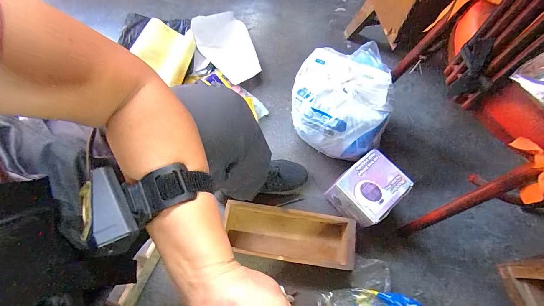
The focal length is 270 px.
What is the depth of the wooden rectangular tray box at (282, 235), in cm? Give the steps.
Edges: (224, 226), (355, 245)
Real span ≈ 32.4 cm
Span in pixels = √((355 - 224)² + (245 - 226)²) = 132 px
Distance from the camera = focal length × real span / span in pixels = 270 × 32.4 / 132 = 66.3 cm
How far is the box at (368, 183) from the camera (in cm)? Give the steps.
Edges: (391, 162), (341, 214)
Real span ≈ 18.0 cm
Span in pixels = √((391 - 341)² + (214 - 162)²) = 72 px
Distance from the camera = focal length × real span / span in pixels = 270 × 18.0 / 72 = 67.5 cm
